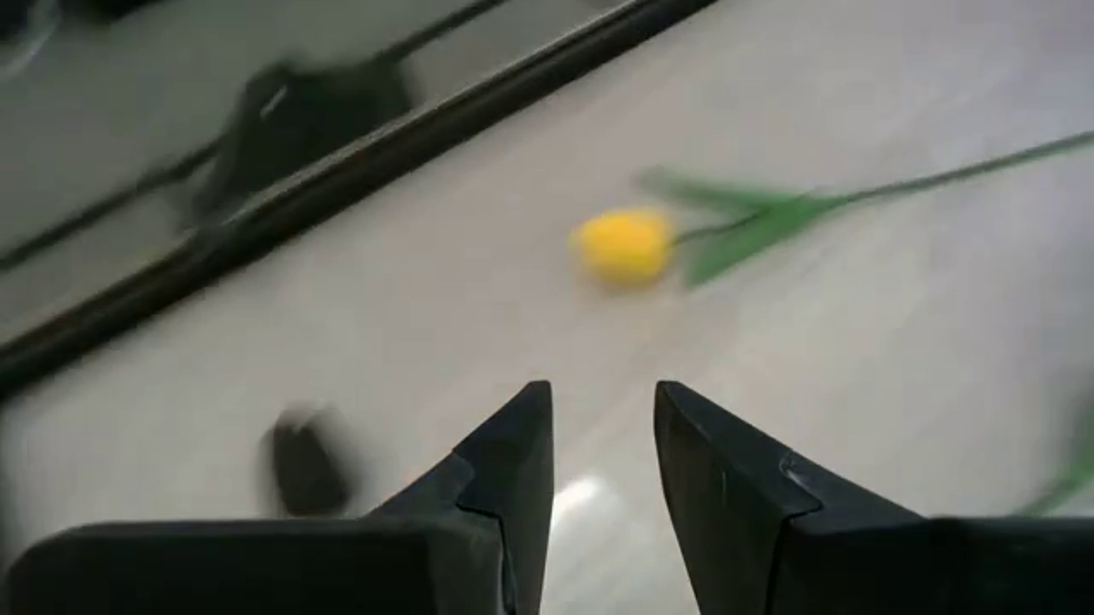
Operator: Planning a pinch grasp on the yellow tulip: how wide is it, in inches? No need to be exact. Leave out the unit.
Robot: 2
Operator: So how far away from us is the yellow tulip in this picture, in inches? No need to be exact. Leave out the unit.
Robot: 11
